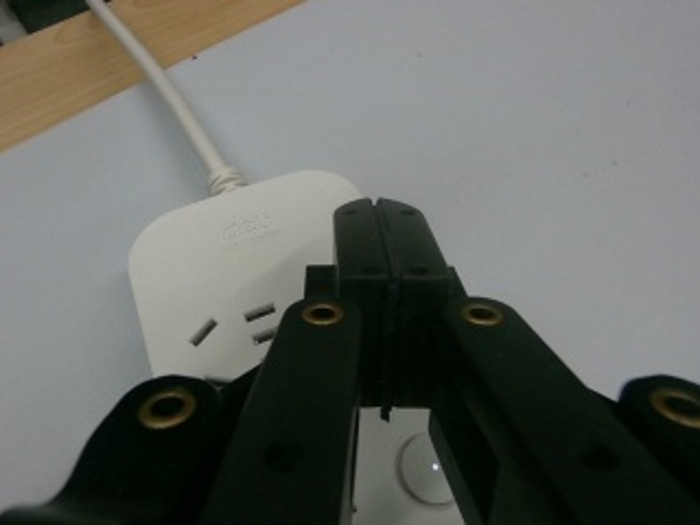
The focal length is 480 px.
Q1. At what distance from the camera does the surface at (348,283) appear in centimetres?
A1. 8 centimetres

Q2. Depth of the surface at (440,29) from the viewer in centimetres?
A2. 23 centimetres

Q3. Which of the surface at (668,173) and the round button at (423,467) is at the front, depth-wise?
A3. The round button at (423,467)

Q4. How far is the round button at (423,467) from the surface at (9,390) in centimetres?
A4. 12 centimetres

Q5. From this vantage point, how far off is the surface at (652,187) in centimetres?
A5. 18 centimetres

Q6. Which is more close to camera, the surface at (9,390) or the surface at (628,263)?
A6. The surface at (9,390)

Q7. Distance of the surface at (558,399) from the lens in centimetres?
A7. 6 centimetres

